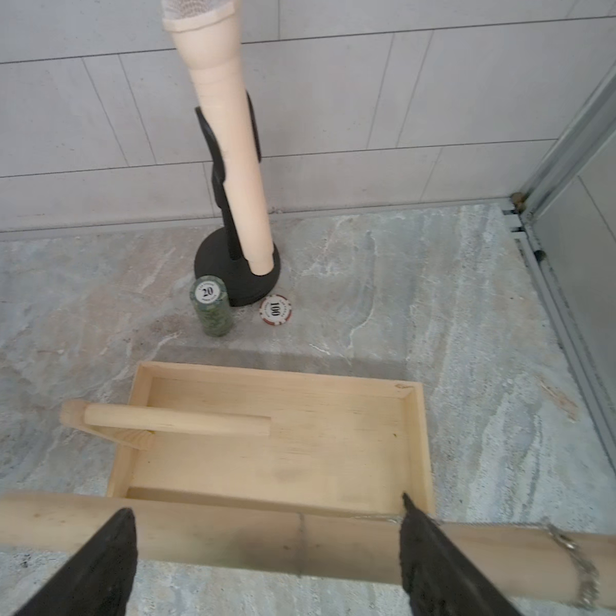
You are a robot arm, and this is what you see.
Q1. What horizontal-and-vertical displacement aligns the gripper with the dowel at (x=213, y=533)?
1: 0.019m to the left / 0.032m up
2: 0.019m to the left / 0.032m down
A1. 2

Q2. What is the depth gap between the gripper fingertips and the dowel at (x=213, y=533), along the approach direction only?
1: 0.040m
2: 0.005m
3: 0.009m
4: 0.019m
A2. 4

